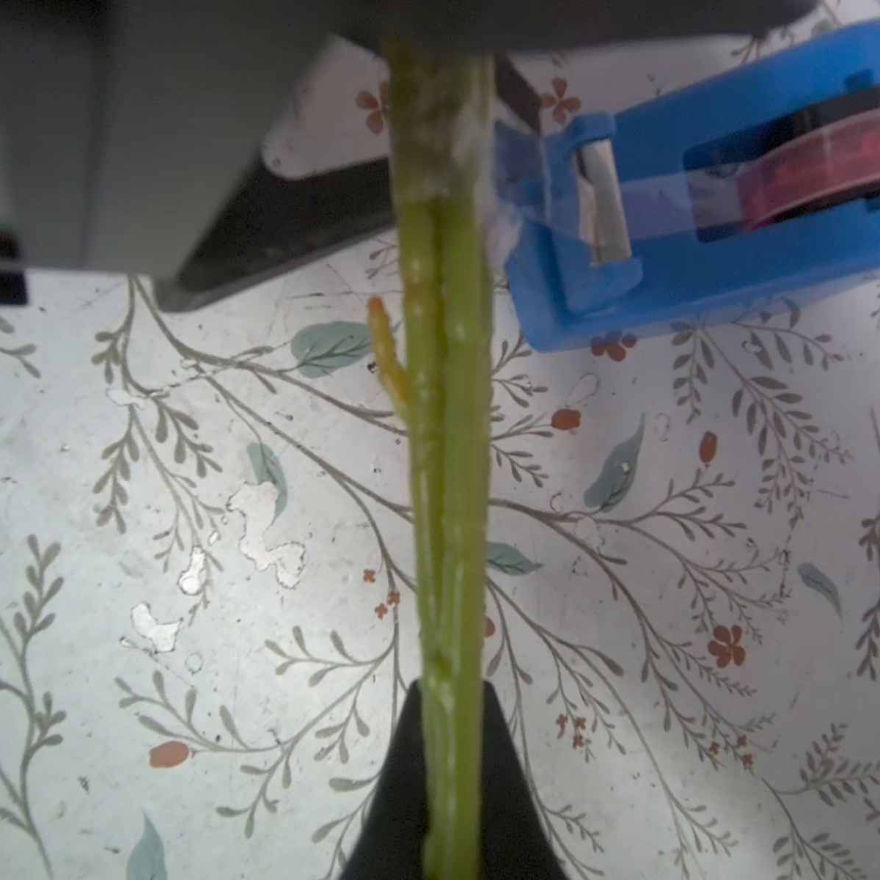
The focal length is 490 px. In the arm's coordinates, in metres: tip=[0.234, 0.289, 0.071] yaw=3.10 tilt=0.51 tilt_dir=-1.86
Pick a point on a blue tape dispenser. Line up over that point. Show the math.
Blue tape dispenser: pixel (822, 166)
Going straight down, the gripper lands at: (430, 614)
Offset right in the image ≈ 0.085 m
Offset up in the image ≈ 0.108 m
Image right, in the arm's axes = (cos(yaw), sin(yaw)) = (cos(3.10), sin(3.10)) = (-0.999, 0.042)
Image up, in the arm's axes = (-sin(yaw), cos(yaw)) = (-0.042, -0.999)
Move = offset right × image right + offset up × image up = 0.085 × (-0.999, 0.042) + 0.108 × (-0.042, -0.999) = (-0.089, -0.104) m
Target = tip + move = (0.234, 0.289) + (-0.089, -0.104) = (0.145, 0.185) m
Length of the move = √((-0.089)² + (-0.104)²) = 0.137 m
Lined up to begin with (within 0.02 m)? 0.137 ≥ 0.02, so no
